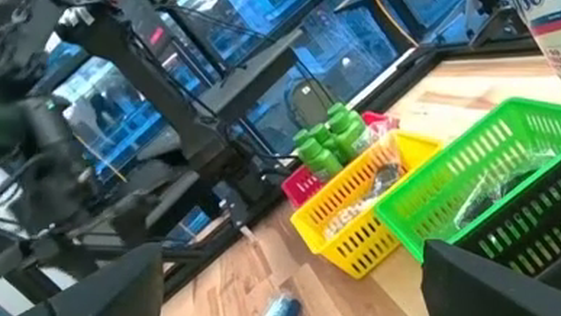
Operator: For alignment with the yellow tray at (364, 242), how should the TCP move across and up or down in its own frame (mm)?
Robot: right 88 mm, then down 151 mm
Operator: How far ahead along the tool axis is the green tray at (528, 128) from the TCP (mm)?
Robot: approx. 284 mm
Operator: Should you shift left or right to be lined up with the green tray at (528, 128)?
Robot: right
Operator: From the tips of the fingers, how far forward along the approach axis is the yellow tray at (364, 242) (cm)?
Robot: approx. 28.6 cm
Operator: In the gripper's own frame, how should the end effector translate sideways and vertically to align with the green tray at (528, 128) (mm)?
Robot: right 216 mm, then down 42 mm
